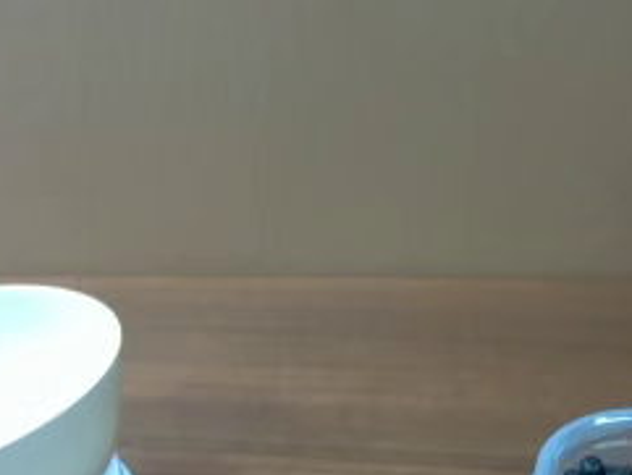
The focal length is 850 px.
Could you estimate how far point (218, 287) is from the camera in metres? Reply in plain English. From the lens, point (218, 287) is about 0.656 m away.
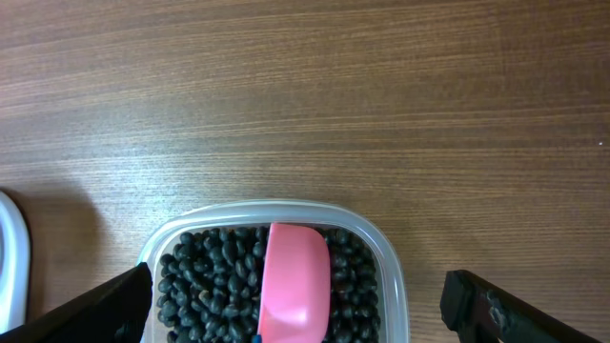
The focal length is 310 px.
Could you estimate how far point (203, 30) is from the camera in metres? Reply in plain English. From the lens, point (203, 30) is about 0.292 m away.
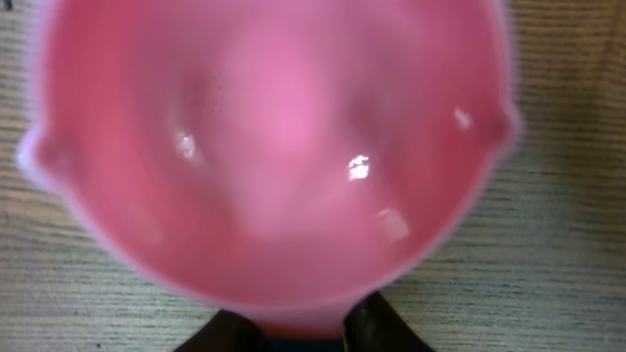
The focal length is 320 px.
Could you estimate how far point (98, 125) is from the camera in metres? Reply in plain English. From the lens, point (98, 125) is about 0.085 m away.
